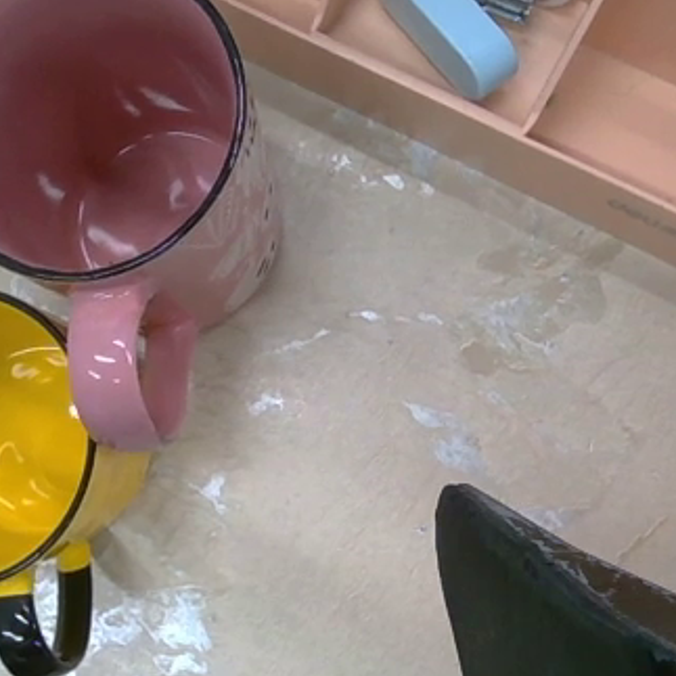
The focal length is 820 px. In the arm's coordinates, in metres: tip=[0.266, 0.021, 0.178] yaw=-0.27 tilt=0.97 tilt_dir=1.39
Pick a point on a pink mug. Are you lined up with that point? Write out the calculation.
Pink mug: at (95, 151)
Going straight down, the gripper lands at: (269, 491)
Offset right in the image ~ -0.061 m
Offset up in the image ~ 0.123 m
Image right, in the arm's axes = (cos(yaw), sin(yaw)) = (cos(-0.27), sin(-0.27)) = (0.964, -0.267)
Image up, in the arm's axes = (-sin(yaw), cos(yaw)) = (0.267, 0.964)
Move = offset right * image right + offset up * image up = -0.061 * (0.964, -0.267) + 0.123 * (0.267, 0.964) = (-0.026, 0.135) m
Goal = tip + move = (0.266, 0.021) + (-0.026, 0.135) = (0.240, 0.156) m
Distance to move = sqrt((-0.026)**2 + 0.135**2) = 0.137 m
Lined up (within 0.02 m)? 0.137 >= 0.02, so no
